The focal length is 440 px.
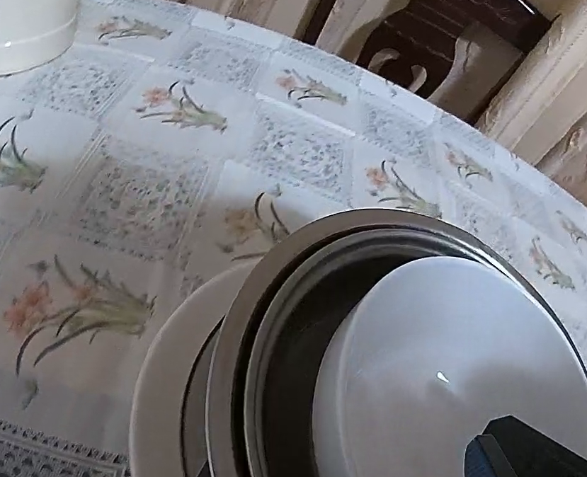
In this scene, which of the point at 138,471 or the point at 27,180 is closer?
the point at 138,471

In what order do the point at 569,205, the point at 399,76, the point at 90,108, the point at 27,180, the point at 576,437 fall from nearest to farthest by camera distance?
the point at 576,437 < the point at 27,180 < the point at 90,108 < the point at 569,205 < the point at 399,76

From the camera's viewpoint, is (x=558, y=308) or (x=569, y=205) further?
(x=569, y=205)

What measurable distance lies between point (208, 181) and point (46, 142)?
123 millimetres

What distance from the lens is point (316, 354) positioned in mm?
118

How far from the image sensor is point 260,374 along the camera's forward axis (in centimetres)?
10.4

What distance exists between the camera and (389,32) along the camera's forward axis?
2.350 feet

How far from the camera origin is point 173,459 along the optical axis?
0.143 m

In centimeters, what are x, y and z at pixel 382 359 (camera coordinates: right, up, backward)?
(2.7, -3.7, -12.7)

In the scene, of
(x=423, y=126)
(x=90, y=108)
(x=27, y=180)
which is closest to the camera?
(x=27, y=180)

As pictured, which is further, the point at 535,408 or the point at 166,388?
the point at 166,388

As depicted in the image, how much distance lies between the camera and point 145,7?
43.5 centimetres

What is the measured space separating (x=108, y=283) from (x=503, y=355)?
0.195 m

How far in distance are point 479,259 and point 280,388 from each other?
0.105 meters

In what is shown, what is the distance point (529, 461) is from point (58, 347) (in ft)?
0.684

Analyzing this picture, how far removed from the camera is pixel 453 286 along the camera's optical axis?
13.9 centimetres

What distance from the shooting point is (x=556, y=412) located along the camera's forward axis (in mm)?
135

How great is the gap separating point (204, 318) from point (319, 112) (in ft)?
0.936

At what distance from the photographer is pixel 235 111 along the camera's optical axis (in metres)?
0.364

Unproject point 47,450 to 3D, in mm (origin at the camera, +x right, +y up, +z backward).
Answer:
(-113, -85, -154)

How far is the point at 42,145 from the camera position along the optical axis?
0.264 meters

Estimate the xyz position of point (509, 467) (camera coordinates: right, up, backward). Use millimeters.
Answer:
(51, -54, -84)

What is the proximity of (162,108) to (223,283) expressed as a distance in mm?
197
